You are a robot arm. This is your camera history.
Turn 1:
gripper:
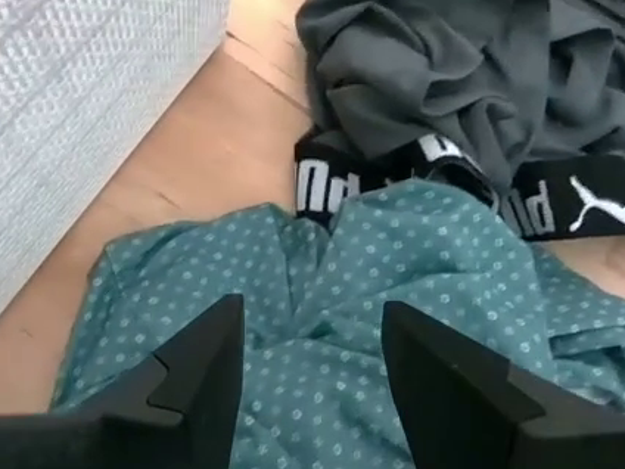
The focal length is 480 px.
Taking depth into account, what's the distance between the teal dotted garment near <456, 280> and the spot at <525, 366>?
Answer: ~1.5 inches
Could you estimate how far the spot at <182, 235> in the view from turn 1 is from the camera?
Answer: ~8.7 inches
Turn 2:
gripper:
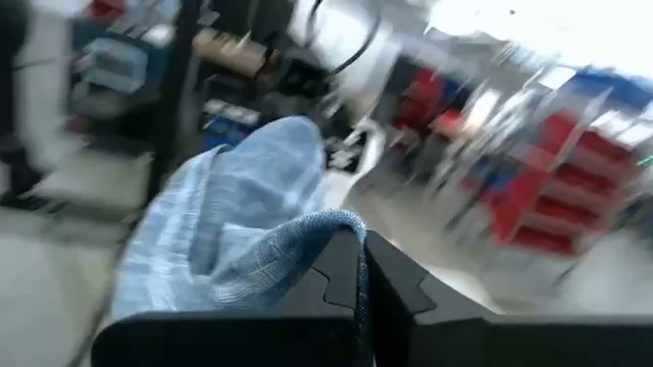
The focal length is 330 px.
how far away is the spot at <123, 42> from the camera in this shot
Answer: ~80.9 inches
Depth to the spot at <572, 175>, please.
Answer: ~117.1 inches
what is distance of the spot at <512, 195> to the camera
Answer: ~125.7 inches
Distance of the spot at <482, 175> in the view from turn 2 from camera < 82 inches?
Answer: nope
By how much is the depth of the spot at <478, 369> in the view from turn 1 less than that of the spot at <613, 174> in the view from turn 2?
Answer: 115.9 inches
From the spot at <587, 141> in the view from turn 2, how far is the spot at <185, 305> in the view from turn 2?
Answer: ~143.2 inches
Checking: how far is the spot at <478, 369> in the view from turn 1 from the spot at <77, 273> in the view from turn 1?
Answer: ~7.9 inches
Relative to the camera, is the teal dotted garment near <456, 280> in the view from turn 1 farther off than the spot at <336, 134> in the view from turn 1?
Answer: nope
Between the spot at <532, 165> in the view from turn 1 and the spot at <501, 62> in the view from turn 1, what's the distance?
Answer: ~2.0 inches
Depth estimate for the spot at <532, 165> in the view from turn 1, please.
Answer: ~9.2 inches
